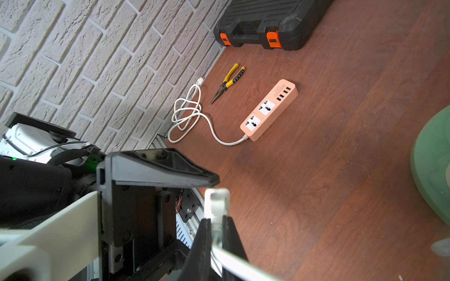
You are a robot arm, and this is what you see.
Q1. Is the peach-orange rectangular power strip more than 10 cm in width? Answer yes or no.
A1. no

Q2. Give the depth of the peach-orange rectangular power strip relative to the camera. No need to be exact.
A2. 39 cm

